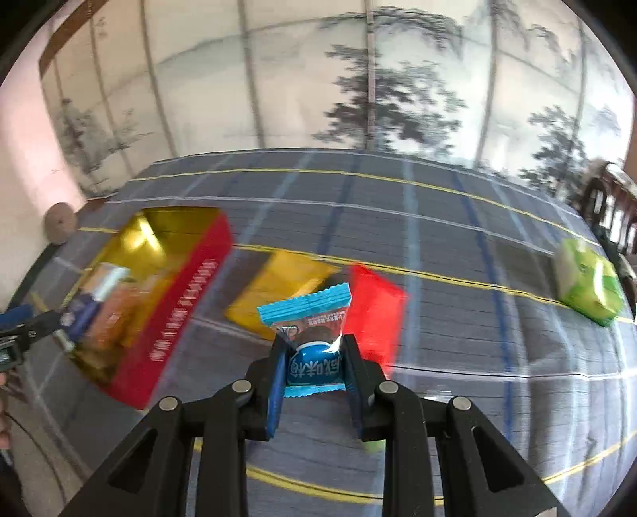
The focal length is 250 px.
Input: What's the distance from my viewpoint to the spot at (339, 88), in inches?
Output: ~28.1 in
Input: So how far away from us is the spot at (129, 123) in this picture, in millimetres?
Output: ~883 mm
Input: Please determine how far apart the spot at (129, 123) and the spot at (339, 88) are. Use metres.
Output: ~1.166 m
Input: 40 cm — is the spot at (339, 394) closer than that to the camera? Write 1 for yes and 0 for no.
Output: 1
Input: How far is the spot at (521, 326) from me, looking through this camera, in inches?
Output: ~7.3 in
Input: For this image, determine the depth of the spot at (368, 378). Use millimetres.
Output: ~82 mm
